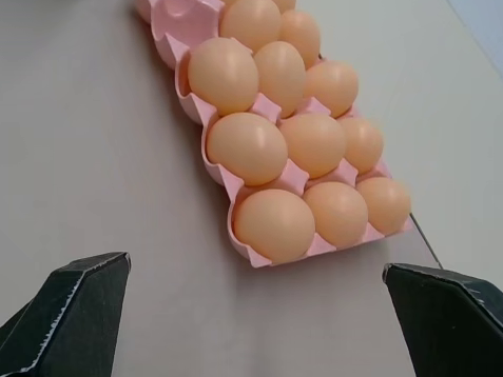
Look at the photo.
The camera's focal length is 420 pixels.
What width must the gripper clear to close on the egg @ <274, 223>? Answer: 0.041 m
